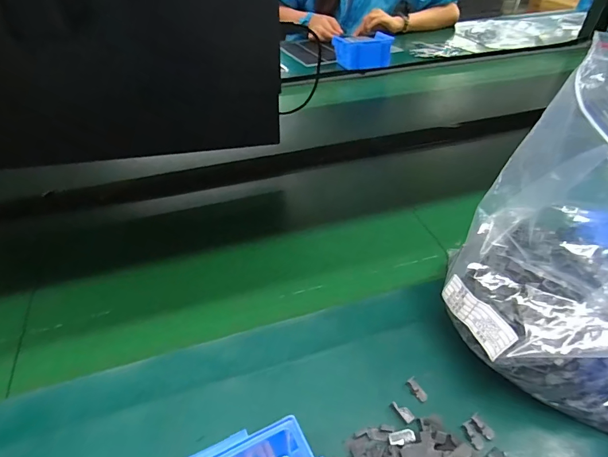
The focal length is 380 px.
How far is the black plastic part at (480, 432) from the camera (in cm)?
33.2
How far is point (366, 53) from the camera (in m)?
0.94
